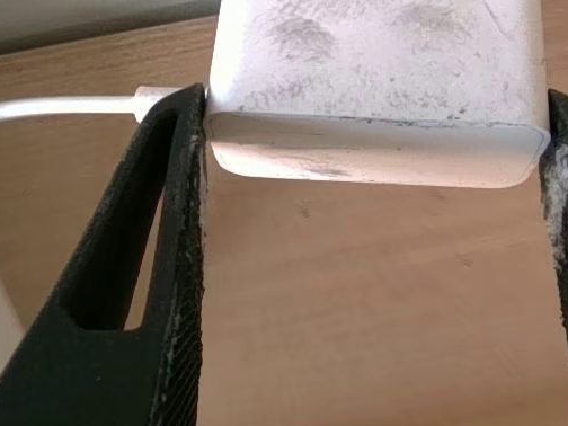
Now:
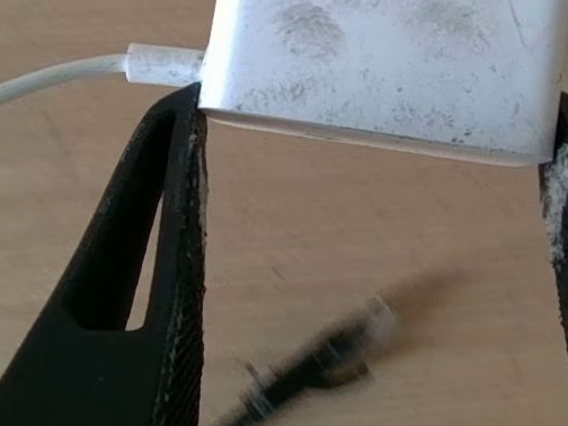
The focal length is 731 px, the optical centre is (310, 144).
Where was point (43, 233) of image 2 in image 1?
out of view
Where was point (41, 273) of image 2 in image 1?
out of view
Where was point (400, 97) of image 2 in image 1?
moved
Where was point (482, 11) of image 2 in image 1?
moved
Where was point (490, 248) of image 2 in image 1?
out of view
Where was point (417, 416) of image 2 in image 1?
out of view
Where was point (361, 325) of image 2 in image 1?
out of view
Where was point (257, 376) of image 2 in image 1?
out of view
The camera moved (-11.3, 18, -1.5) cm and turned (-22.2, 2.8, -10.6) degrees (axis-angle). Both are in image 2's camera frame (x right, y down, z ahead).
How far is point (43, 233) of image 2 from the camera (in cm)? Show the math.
Match in image 1: out of view, so can't triangulate
Depth ≈ 20.1 cm
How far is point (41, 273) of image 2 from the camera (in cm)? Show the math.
Match in image 1: out of view, so can't triangulate
Depth ≈ 20.0 cm
